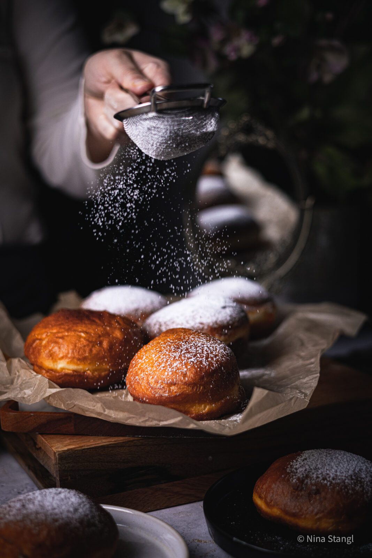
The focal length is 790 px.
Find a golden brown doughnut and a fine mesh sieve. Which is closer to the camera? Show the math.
Golden brown doughnut: pixel (82, 347), depth ~ 63.8 cm
Fine mesh sieve: pixel (173, 120), depth ~ 55.6 cm
Compare the depths: 55.6 < 63.8
Answer: fine mesh sieve
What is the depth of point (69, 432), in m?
0.580
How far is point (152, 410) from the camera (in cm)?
56.3
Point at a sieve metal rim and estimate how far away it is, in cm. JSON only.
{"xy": [167, 105], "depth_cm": 54.6}
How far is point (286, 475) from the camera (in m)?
0.526
